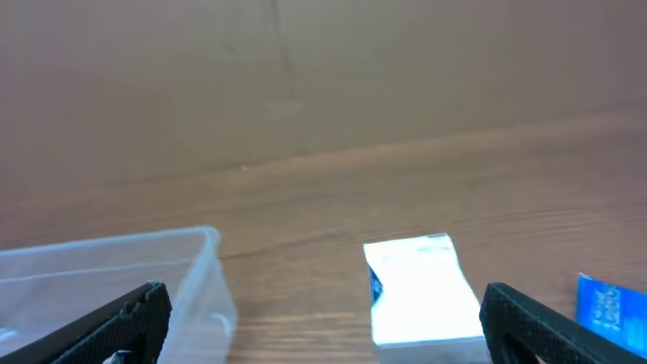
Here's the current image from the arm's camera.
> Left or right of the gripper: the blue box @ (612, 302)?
Should be right.
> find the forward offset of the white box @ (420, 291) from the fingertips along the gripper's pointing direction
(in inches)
5.1 inches from the fingertips.
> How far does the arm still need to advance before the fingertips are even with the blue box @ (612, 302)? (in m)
Something like 0.103 meters.
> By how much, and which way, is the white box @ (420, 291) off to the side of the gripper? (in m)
My estimate is 0.078 meters to the right.
